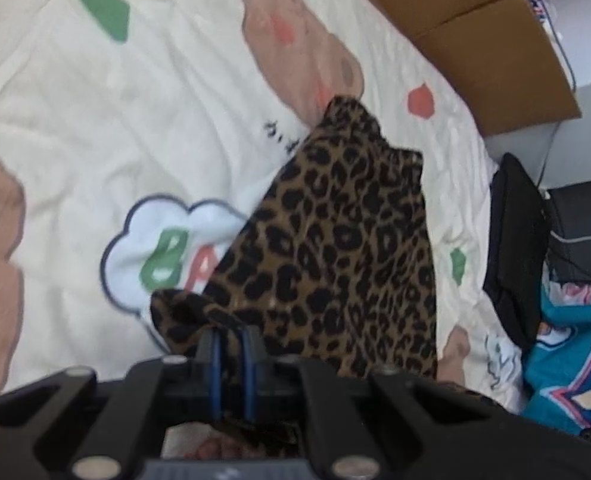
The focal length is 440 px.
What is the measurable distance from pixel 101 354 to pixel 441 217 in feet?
1.493

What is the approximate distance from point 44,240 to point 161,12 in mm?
206

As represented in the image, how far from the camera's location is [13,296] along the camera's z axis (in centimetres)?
22.3

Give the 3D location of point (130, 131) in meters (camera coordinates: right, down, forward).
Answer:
(-0.114, -0.077, 0.290)

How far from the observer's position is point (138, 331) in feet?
0.920

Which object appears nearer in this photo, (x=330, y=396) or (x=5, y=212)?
(x=330, y=396)

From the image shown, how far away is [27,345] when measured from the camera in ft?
0.739

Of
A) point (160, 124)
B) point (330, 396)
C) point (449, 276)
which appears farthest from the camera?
point (449, 276)

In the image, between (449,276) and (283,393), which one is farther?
(449,276)

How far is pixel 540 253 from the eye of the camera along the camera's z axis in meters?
0.791

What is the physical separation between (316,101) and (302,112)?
0.092ft

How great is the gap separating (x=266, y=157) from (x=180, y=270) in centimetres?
13.1

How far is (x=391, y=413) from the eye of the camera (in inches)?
3.21

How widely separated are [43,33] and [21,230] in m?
0.141

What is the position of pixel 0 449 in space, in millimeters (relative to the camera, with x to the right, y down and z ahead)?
(-45, 34, 53)

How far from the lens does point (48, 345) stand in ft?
0.775

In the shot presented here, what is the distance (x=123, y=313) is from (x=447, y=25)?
24.45 inches

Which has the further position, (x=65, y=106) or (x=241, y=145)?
(x=241, y=145)

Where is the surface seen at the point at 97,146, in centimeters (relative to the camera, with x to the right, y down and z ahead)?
(-13.2, -6.3, 27.2)

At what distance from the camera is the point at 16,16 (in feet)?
0.760

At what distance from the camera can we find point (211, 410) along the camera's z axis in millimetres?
96

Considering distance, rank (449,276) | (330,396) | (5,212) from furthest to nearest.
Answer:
(449,276)
(5,212)
(330,396)

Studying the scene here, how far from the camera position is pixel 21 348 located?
222mm
